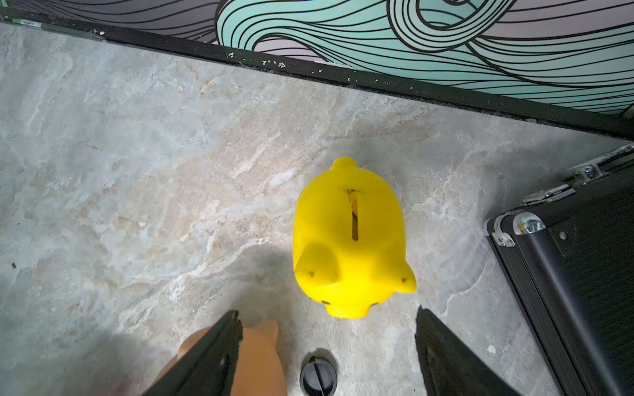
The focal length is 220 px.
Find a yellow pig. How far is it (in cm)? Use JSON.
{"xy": [350, 239], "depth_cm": 15.6}
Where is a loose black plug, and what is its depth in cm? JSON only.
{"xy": [318, 376], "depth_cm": 22.5}
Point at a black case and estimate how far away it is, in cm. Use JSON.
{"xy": [582, 261], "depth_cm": 19.0}
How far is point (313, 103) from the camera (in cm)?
29.6
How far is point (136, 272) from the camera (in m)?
0.252
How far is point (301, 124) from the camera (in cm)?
29.0
